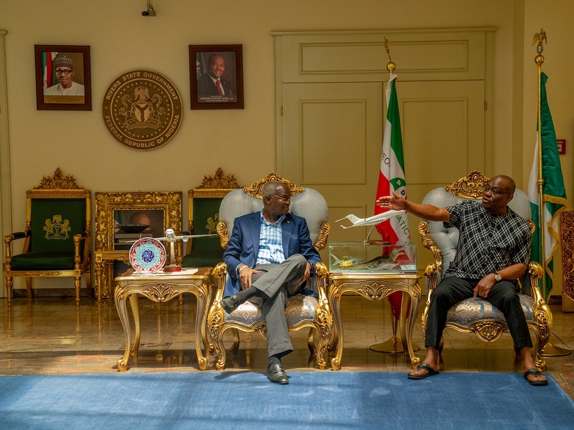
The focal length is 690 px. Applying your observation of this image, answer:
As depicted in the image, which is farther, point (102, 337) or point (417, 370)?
point (102, 337)

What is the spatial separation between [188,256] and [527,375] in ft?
11.5

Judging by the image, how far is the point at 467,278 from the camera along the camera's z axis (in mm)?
4179

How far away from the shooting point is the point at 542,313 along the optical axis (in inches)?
159

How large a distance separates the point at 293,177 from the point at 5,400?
4.11 m

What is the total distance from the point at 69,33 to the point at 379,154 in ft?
11.3

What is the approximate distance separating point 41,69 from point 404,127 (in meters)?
3.80

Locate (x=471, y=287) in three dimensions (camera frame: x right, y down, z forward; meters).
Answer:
(1.12, 0.44, 4.15)

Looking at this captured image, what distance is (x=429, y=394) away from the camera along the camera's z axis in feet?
12.1

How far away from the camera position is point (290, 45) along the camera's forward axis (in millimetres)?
7122

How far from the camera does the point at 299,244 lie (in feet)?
14.9

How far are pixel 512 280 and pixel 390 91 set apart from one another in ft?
6.20

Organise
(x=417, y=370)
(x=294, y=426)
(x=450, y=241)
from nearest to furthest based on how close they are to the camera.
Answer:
(x=294, y=426) < (x=417, y=370) < (x=450, y=241)

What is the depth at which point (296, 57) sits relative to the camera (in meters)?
7.12

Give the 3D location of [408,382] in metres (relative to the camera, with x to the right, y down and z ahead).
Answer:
(0.69, 0.96, 3.92)

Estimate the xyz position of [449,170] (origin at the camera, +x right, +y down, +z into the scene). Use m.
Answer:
(1.68, -0.46, 7.11)

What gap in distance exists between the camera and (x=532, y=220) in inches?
196

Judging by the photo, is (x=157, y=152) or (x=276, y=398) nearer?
(x=276, y=398)

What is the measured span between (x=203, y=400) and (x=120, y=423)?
48cm

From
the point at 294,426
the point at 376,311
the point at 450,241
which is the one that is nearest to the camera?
the point at 294,426

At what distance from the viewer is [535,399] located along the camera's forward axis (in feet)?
11.7

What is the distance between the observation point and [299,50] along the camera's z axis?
280 inches

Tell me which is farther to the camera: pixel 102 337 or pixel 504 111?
pixel 504 111
